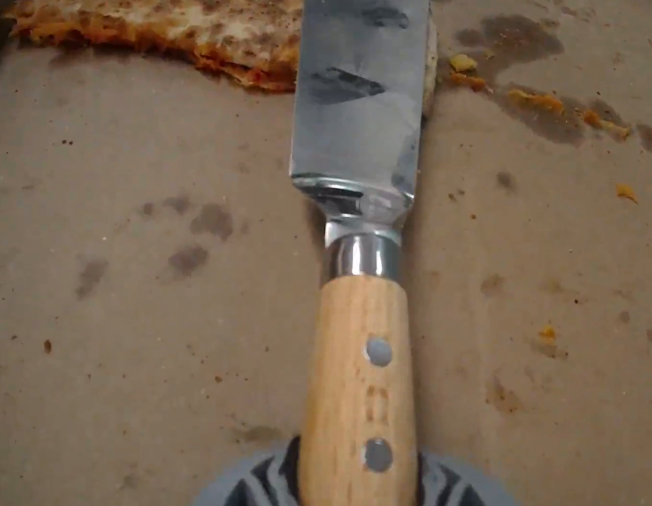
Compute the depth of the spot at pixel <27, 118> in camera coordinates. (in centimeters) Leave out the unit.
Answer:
18.0
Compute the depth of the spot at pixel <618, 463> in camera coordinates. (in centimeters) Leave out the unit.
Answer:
13.2
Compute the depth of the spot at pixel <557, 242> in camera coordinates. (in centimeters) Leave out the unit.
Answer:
17.7
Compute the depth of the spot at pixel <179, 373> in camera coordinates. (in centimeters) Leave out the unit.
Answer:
13.3
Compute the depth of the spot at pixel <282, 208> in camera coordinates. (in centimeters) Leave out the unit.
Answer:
17.0
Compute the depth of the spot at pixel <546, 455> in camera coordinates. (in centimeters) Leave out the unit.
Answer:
13.1
